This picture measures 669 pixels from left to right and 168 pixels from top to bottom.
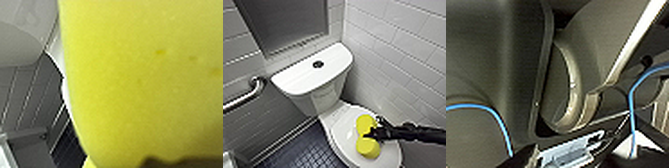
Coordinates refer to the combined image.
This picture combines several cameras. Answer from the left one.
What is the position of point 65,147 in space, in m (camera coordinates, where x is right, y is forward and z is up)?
(-0.337, 1.106, -0.461)

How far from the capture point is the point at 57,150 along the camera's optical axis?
3.810 ft

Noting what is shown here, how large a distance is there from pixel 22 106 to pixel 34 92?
8.9cm

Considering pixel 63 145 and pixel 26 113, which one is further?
pixel 63 145

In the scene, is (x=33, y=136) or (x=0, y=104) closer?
(x=0, y=104)

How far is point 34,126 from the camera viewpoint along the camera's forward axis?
0.840 m

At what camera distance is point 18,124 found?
0.742m

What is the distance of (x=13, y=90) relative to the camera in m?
0.595

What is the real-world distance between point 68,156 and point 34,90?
0.634 m

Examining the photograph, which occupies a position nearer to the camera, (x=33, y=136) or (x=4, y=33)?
(x=4, y=33)

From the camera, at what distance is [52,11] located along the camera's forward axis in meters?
0.344

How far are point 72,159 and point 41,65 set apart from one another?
0.749 meters

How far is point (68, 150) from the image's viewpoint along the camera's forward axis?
3.542ft

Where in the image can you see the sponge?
[156, 81]

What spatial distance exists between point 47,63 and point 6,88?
0.595 feet

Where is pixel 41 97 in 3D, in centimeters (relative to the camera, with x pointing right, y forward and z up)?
(-34.0, 73.8, -6.5)

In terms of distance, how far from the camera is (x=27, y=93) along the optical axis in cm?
66.1

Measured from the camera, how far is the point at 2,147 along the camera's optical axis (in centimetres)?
66.7
